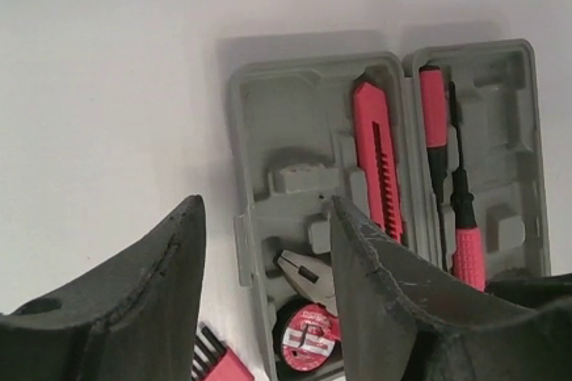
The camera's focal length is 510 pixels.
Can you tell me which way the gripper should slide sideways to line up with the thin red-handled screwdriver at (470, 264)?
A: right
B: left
A: right
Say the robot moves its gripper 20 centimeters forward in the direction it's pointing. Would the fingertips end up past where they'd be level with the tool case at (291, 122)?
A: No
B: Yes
B: Yes
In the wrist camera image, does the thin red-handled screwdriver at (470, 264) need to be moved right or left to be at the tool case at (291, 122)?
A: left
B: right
A: left
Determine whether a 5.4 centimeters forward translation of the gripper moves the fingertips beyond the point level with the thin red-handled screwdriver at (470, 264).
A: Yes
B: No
B: No
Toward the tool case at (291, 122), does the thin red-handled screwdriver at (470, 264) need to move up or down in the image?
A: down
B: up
B: up
